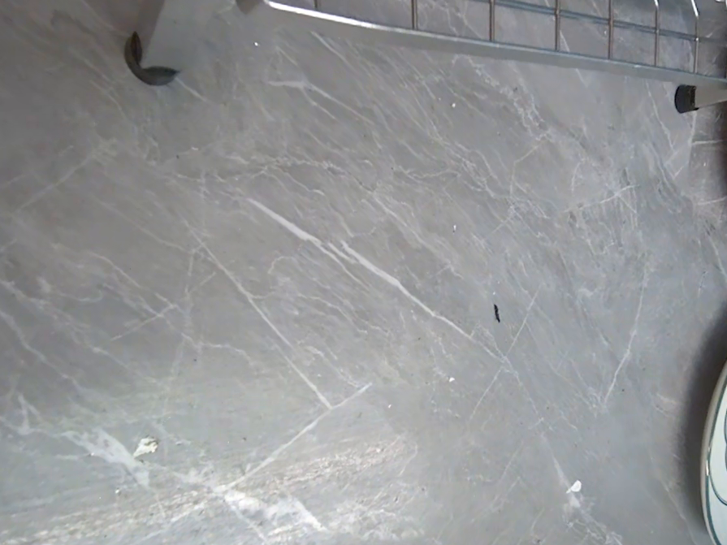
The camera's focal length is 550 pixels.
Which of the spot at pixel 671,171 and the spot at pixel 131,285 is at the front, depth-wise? The spot at pixel 131,285, by the look of it.
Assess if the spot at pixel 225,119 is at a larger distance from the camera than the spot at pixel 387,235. no
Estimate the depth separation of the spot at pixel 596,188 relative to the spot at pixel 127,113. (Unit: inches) Roughly 4.3 inches farther from the camera.
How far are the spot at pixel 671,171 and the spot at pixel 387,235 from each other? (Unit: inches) They're about 8.5 inches apart.
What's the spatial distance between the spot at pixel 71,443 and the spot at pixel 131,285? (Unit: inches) About 2.1 inches.
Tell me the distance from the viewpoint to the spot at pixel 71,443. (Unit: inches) 7.6 inches.
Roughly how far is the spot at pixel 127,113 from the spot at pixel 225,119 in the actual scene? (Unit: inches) Looks like 1.2 inches.
